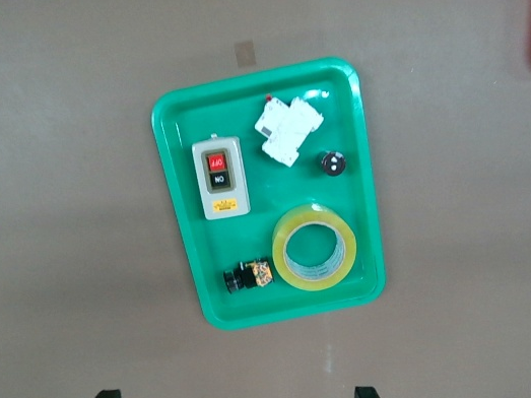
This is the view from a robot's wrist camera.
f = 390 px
**Question:** If you push the tape sideways from its right side, as seen from the camera, does it move toward the gripper or away from the gripper?
**Answer:** Toward the gripper

**Question:** Seen from the wrist camera, if a straight sideways move brings the gripper against the tape, which side of the tape, right or left, gets touched?
**Answer:** Left

